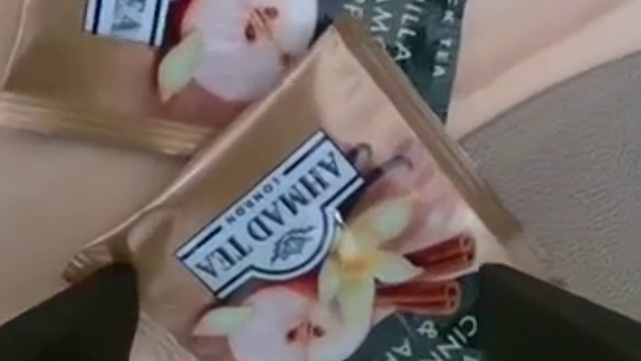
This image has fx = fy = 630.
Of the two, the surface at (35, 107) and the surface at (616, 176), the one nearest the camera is the surface at (35, 107).
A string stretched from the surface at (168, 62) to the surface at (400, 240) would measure 5 centimetres.
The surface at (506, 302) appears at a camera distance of 10 centimetres.
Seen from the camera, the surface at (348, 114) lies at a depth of 10 centimetres.
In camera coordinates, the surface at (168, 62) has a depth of 9 centimetres.
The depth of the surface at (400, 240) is 11 centimetres.
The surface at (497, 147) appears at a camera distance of 12 centimetres.
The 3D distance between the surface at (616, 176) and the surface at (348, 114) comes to 6 centimetres.
